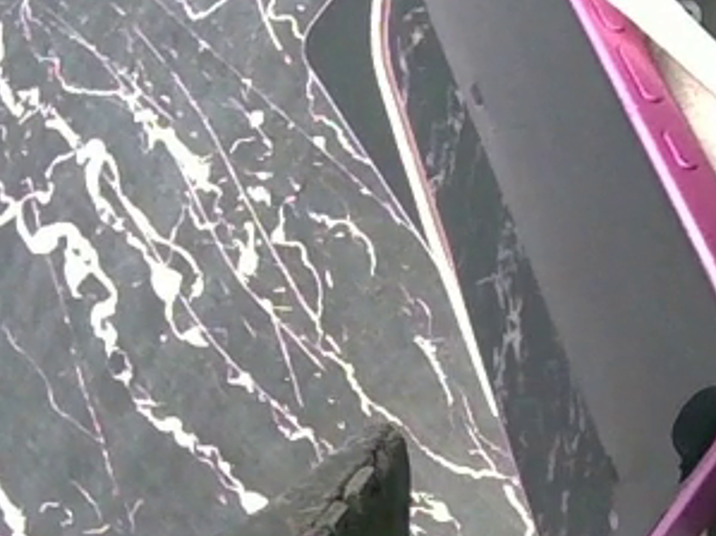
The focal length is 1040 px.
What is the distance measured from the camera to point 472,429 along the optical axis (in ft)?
1.120

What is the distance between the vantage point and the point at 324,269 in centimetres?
39.3

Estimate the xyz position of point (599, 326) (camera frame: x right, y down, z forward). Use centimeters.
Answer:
(3.3, 0.8, 14.0)

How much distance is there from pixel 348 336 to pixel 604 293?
0.249 meters

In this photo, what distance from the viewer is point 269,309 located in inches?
16.14

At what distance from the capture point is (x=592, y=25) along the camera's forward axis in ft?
0.447

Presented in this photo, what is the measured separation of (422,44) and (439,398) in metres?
0.180

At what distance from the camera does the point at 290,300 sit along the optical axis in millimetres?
403

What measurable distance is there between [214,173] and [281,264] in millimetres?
55

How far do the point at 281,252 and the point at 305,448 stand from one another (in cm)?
7.5

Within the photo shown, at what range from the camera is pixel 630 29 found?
135 millimetres

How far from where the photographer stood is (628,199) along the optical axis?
129mm

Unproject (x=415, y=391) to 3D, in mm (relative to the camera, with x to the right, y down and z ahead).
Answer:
(21, 43, 359)

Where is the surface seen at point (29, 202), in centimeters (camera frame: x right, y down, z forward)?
(-14.7, -2.9, 52.1)

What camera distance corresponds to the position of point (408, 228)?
1.212 ft

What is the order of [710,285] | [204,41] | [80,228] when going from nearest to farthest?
[710,285]
[204,41]
[80,228]

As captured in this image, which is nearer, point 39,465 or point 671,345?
point 671,345

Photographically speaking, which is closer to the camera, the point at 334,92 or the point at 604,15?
the point at 604,15

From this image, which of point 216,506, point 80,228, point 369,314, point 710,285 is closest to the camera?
point 710,285

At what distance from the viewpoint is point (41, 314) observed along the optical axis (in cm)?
50.7

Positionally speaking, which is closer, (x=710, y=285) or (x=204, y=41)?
(x=710, y=285)

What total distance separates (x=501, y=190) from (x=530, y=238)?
0.013 meters

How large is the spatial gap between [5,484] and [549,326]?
41.7 centimetres
